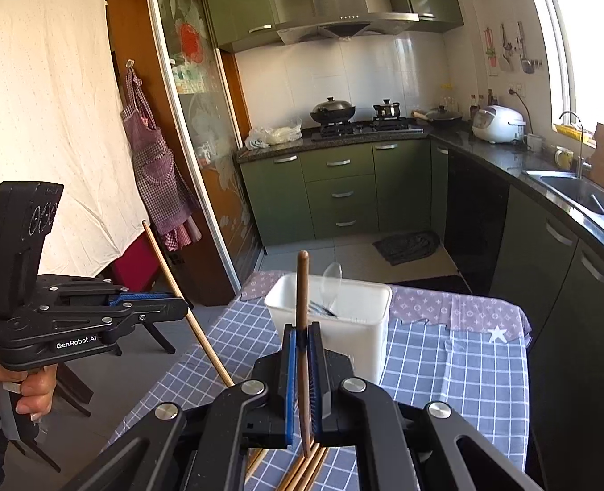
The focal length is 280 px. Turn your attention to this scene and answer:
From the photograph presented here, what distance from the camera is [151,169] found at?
1.15m

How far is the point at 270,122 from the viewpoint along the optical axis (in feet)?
6.85

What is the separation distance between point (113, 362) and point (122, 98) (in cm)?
159.3

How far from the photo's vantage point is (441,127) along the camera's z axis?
1.65 m

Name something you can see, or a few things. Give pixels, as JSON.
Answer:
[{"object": "sliding glass door", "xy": [201, 151]}, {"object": "white sheet", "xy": [45, 129]}]

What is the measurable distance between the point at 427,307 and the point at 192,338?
1.42 metres

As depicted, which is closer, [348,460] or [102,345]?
[102,345]

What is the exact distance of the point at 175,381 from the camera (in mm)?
415

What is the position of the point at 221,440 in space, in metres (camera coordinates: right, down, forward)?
(-0.021, 0.050, 0.056)

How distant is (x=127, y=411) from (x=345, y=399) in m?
1.61

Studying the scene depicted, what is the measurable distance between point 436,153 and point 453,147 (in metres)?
0.27

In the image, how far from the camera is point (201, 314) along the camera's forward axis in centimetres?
167.5

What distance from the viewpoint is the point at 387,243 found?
1.96 meters

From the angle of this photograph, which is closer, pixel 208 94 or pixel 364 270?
pixel 208 94

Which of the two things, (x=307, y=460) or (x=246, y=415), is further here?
(x=307, y=460)

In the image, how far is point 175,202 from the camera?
1.26 meters

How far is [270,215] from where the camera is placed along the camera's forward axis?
1969mm

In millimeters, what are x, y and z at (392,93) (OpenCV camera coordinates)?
(726, -1236, 1885)
